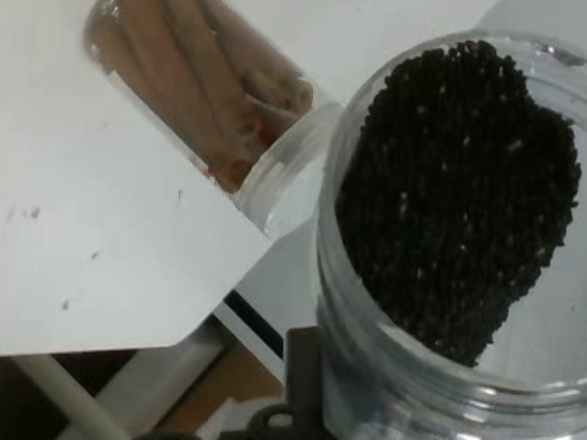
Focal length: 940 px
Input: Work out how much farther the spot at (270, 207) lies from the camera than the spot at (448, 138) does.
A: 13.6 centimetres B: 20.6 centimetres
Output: B
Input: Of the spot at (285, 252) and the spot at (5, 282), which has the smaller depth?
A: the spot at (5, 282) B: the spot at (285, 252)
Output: A
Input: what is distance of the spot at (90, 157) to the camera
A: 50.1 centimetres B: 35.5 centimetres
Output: A
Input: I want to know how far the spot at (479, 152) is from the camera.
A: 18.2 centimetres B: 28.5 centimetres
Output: A
